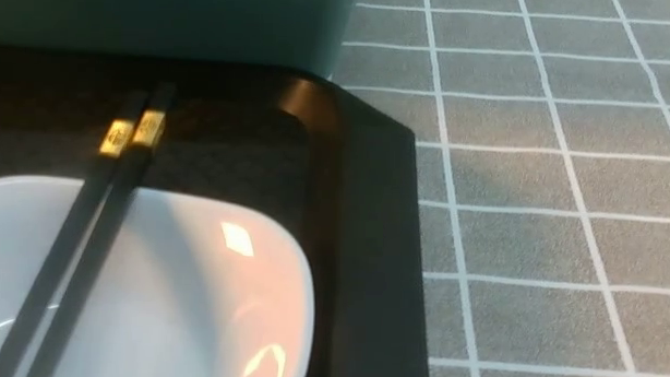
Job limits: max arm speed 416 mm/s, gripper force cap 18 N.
### Tell which is farther away: the spot at (x=578, y=65) or the spot at (x=316, y=360). Format: JSON
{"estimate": "spot at (x=578, y=65)"}

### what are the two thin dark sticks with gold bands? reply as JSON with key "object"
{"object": "chopsticks"}

### Calculate the distance from the spot at (x=143, y=318) to the spot at (x=316, y=360). Give it in inches. No need to be exact. Format: JSON
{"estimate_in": 2}

### The small white plate located at (x=165, y=348) is how far from the camera (inches)? No need to be exact. Format: JSON
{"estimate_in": 11}

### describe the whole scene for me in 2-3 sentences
A black tray sits on a grey surface patterned with white grid lines. A shiny white dish is on the tray with two dark chopsticks lying across it. A dark green object is partly visible at the top left, and the image is a bit blurry.

### Verify: the spot at (x=143, y=318) has smaller depth from the camera than the spot at (x=312, y=129). Format: JSON
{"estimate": true}

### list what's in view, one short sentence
A white dish, a pair of black chopsticks with gold bands, a black tray, part of a dark green object, and a grey cloth with a white grid.

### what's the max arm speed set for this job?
416 mm/s

